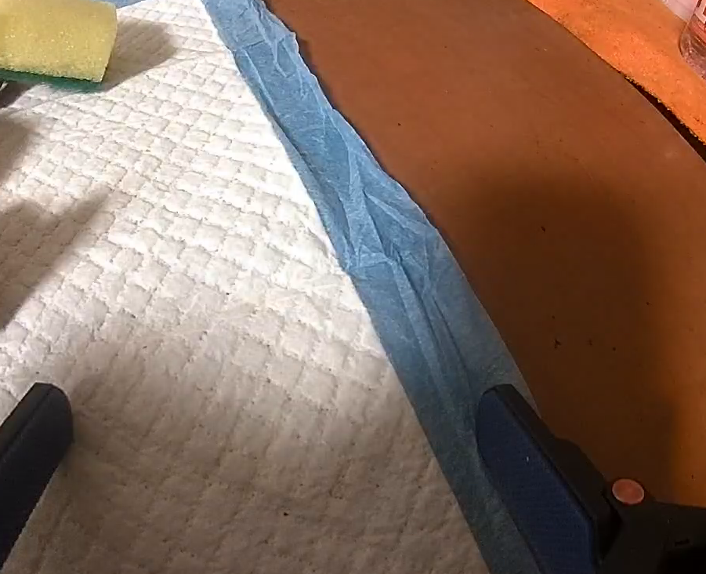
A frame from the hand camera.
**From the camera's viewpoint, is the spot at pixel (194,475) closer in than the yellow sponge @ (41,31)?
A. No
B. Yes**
B.

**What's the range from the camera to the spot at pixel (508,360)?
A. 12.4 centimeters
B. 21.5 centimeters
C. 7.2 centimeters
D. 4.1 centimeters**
A.

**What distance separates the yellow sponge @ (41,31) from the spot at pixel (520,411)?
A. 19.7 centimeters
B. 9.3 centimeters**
A.

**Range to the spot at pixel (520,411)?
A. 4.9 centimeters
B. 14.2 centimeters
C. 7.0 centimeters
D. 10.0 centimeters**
D.

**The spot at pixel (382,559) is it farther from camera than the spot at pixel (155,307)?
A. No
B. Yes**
A.

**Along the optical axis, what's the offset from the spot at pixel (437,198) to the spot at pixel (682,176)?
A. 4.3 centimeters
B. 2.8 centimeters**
B.

